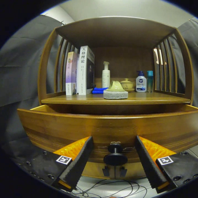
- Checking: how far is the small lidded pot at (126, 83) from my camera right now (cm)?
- Close to 44.1 centimetres.
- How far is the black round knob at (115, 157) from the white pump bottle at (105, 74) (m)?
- Roughly 0.440 metres in a straight line.
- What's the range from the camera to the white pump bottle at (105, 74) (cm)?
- Looks like 46.8 centimetres.
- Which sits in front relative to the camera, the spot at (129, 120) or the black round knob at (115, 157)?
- Pretty sure it's the black round knob at (115, 157).
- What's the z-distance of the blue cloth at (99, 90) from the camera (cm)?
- Close to 42.6 centimetres.
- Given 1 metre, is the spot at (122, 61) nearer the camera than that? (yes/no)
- Yes.
